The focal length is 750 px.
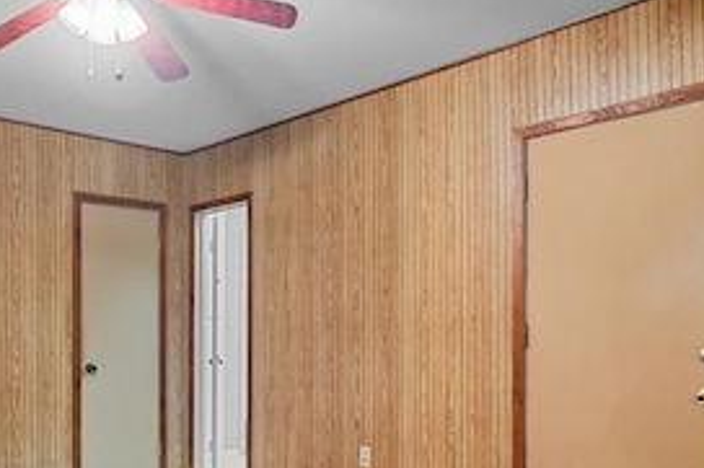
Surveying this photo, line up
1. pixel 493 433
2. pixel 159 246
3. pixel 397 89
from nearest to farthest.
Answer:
pixel 493 433 → pixel 397 89 → pixel 159 246

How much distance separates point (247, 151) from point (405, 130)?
138 cm

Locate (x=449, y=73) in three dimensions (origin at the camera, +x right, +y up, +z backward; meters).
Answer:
(0.48, 0.81, -4.13)

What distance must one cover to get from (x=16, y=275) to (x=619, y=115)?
361 centimetres

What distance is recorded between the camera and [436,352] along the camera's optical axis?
158 inches

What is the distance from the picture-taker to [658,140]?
3.32 metres

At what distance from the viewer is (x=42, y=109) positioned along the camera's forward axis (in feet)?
14.9

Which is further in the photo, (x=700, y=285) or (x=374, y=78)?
(x=374, y=78)

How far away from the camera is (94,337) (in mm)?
5004

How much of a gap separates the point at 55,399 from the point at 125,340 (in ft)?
2.14

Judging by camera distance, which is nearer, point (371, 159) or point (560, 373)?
point (560, 373)

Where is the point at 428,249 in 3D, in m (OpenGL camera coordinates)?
(0.39, -0.10, -4.11)

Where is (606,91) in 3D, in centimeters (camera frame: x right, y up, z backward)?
(109, 59, -350)

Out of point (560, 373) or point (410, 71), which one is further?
point (410, 71)

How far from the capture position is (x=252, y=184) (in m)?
5.16

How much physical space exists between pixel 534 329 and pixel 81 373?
9.94ft

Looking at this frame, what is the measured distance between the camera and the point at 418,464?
3.99m

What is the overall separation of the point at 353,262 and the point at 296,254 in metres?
0.50

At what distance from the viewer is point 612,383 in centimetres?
332

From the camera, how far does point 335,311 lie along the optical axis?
4.54m

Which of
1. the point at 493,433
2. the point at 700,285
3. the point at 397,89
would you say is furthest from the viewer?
the point at 397,89

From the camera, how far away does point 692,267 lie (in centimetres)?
316

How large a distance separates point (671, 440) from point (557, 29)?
1898mm
